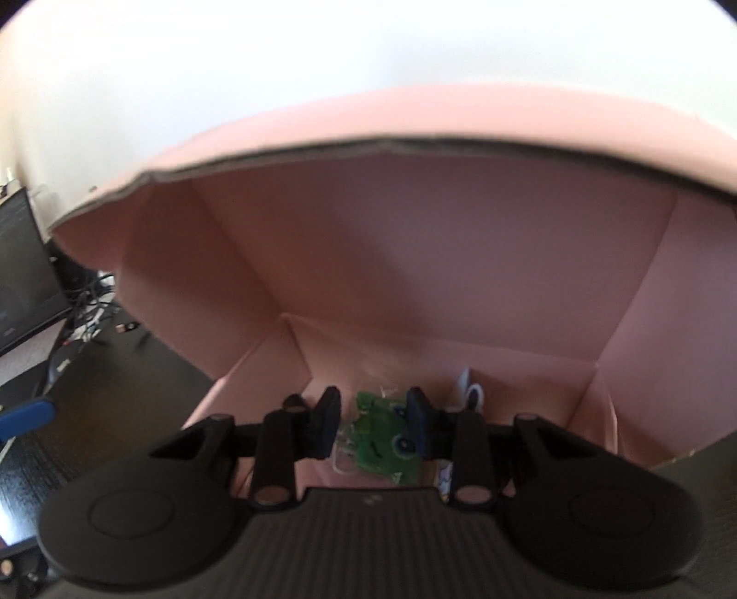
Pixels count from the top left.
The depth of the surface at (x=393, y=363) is 17.2 cm.
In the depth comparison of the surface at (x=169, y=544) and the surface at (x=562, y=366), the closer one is the surface at (x=169, y=544).
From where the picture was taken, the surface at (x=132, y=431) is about 20.3 cm away.
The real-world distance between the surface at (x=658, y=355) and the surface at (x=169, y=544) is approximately 12.8 cm.
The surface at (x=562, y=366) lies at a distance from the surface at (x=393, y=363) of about 8.3 cm.
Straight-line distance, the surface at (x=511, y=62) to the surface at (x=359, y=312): 26.9 cm.
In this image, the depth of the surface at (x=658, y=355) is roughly 7.6 cm.
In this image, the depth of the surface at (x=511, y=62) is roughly 22.4 cm.
